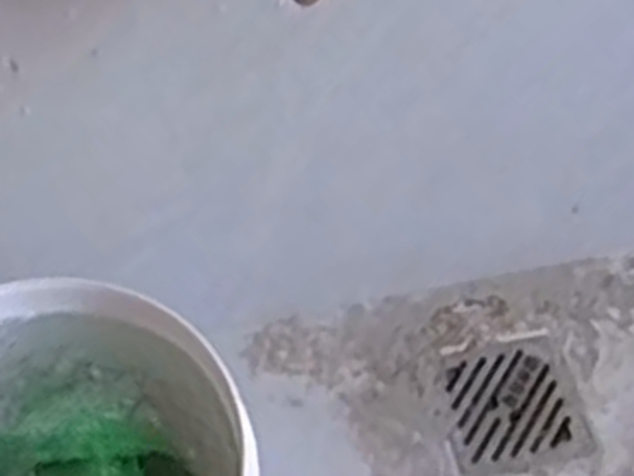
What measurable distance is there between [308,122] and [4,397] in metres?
0.233

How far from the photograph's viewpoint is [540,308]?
826 mm

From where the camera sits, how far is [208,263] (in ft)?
2.385

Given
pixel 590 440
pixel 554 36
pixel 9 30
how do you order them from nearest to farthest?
pixel 9 30, pixel 554 36, pixel 590 440

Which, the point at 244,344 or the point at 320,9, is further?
the point at 244,344

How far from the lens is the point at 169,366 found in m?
0.606

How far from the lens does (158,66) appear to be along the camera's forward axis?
23.22 inches

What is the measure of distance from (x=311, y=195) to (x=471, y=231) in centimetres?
14.5

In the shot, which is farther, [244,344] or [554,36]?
[244,344]

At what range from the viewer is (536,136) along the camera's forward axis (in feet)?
2.365

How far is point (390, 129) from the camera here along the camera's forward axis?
0.673 meters

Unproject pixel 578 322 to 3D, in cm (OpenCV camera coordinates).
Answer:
(19.1, 6.2, 82.1)

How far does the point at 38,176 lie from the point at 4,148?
30mm

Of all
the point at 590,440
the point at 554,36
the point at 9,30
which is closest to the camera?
the point at 9,30

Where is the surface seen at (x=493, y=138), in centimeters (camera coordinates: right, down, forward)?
(11.1, -6.3, 70.6)

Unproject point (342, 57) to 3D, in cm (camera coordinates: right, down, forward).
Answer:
(1.4, -9.9, 61.6)

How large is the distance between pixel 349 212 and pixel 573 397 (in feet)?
0.693

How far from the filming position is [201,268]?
2.385 feet

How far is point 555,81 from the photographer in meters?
0.678

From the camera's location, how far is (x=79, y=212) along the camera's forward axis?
25.80 inches

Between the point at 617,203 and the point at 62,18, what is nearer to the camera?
the point at 62,18

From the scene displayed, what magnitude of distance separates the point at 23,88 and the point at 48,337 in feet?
0.450

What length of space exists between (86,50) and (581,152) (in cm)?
34.6
